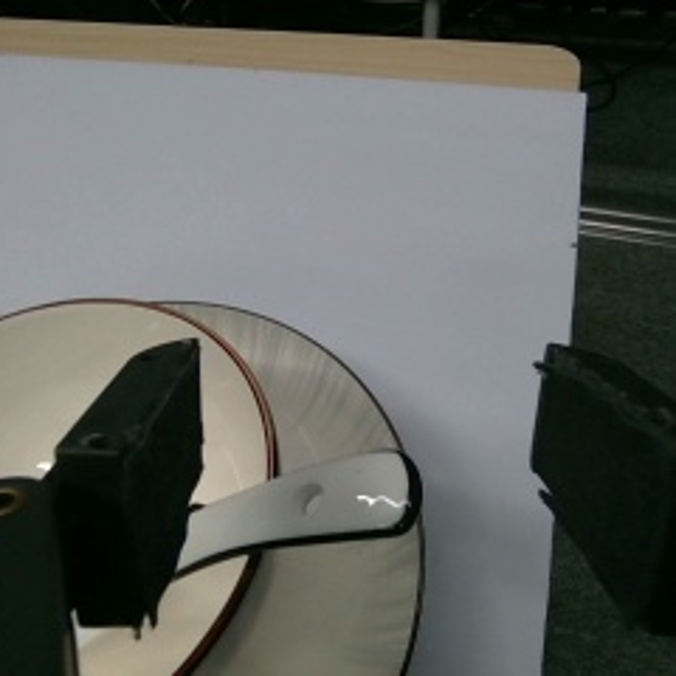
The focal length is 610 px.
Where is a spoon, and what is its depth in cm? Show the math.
Position in the image: (311, 516)
Endpoints: (289, 474), (301, 541)
Apparent size = sqrt((301 - 289)^2 + (541 - 474)^2) = 68 px
Physical size: about 1.3 cm
Depth = focal length * physical size / apparent size = 610 * 1.3 / 68 = 11.7 cm
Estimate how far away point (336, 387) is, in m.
0.20
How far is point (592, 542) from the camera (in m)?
0.08
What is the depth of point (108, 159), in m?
0.34
